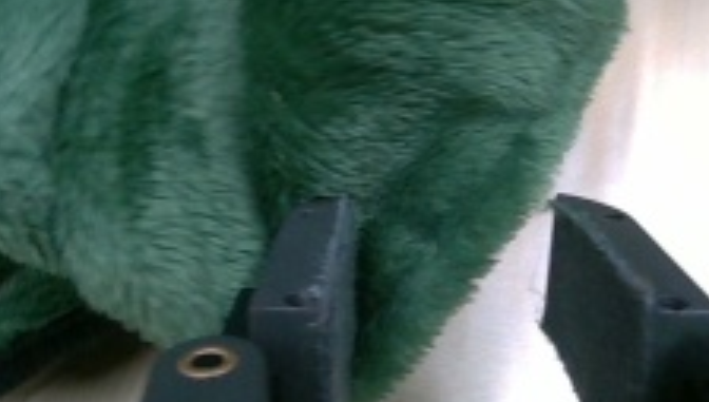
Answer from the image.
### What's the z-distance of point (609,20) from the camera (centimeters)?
10.6 centimeters.

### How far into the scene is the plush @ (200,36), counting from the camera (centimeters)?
About 11.0 centimeters from the camera.

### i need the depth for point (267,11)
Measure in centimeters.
Roughly 10.8 centimeters from the viewpoint.

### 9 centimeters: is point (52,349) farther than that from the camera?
yes

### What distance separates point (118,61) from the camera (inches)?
4.4 inches or so.

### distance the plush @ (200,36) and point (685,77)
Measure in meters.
Around 0.141 meters.

